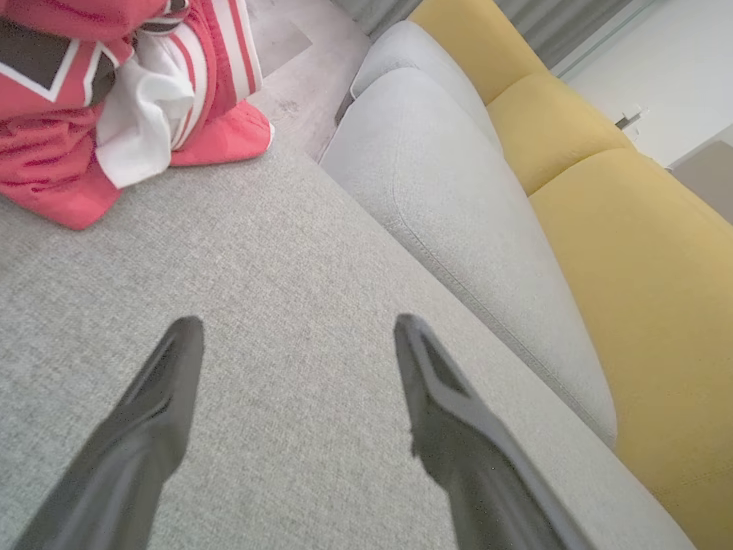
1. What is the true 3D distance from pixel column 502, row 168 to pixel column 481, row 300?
I get 80.5 cm.
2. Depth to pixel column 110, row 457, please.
Maybe 6.6 cm.
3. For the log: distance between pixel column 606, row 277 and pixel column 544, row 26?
Best guess: 281.1 cm.
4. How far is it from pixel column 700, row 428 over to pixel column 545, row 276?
Somewhere around 31.7 cm.
